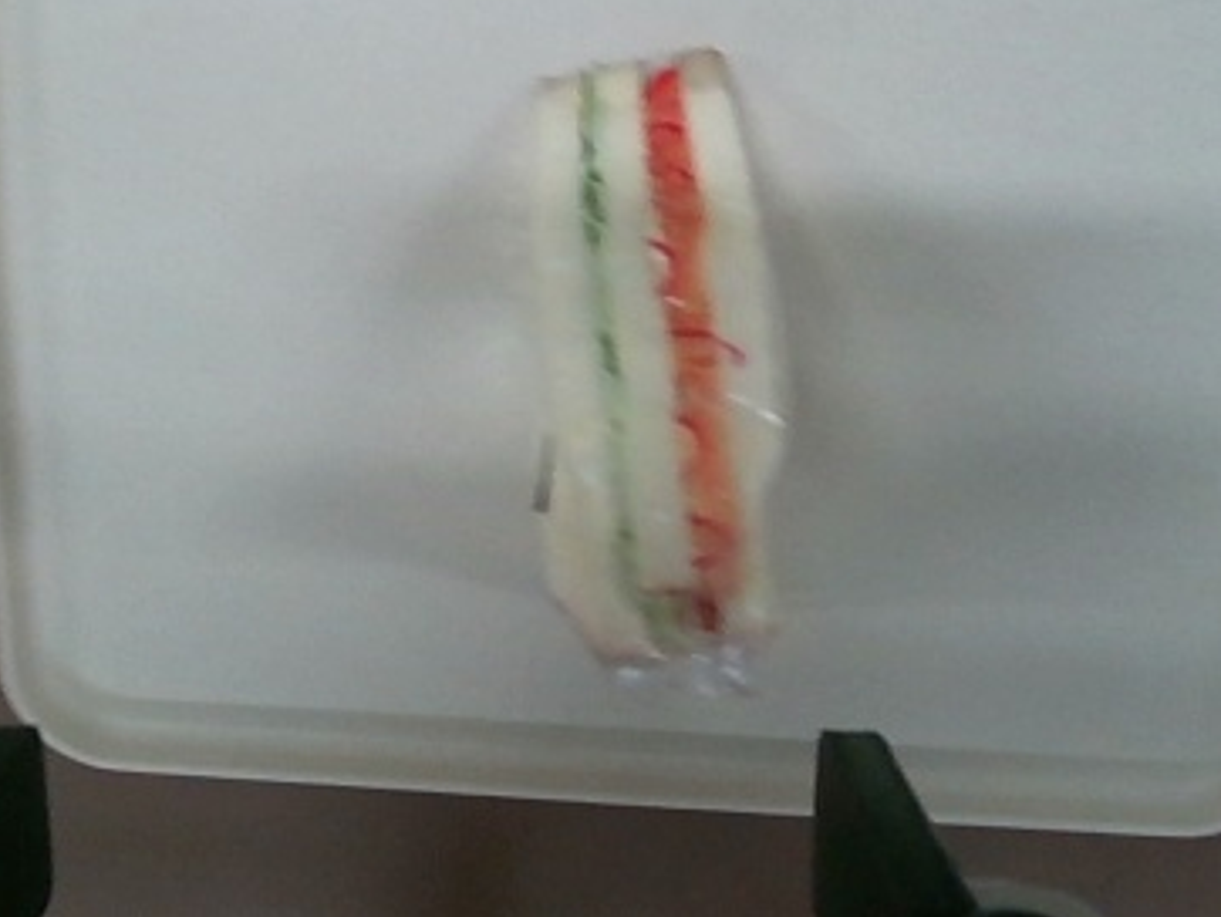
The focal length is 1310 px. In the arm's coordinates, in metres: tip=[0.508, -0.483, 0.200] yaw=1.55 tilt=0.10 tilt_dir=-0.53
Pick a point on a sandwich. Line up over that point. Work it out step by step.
Sandwich: at (659, 362)
Where the gripper would land: (525, 337)
Error right in the picture: about 0.034 m
Error up in the picture: about 0.005 m
Picture right, in the arm's axes = (cos(yaw), sin(yaw)) = (cos(1.55), sin(1.55)) = (0.021, 1.000)
Picture up, in the arm's axes = (-sin(yaw), cos(yaw)) = (-1.000, 0.021)
Move = error right * picture right + error up * picture up = 0.034 * (0.021, 1.000) + 0.005 * (-1.000, 0.021) = (-0.004, 0.034) m
Goal = tip + move = (0.508, -0.483) + (-0.004, 0.034) = (0.504, -0.449) m
Distance to move = sqrt((-0.004)^2 + 0.034^2) = 0.034 m
Already lined up (within 0.02 m)? 0.034 >= 0.02, so no
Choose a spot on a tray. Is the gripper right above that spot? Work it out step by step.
Tray: at (231, 176)
Where the gripper would land: (525, 337)
Error right in the picture: about -0.078 m
Error up in the picture: about 0.044 m
Picture right, in the arm's axes = (cos(yaw), sin(yaw)) = (cos(1.55), sin(1.55)) = (0.021, 1.000)
Picture up, in the arm's axes = (-sin(yaw), cos(yaw)) = (-1.000, 0.021)
Move = error right * picture right + error up * picture up = -0.078 * (0.021, 1.000) + 0.044 * (-1.000, 0.021) = (-0.046, -0.077) m
Goal = tip + move = (0.508, -0.483) + (-0.046, -0.077) = (0.462, -0.560) m
Distance to move = sqrt((-0.046)^2 + (-0.077)^2) = 0.090 m
Lined up (within 0.02 m)? 0.090 >= 0.02, so no
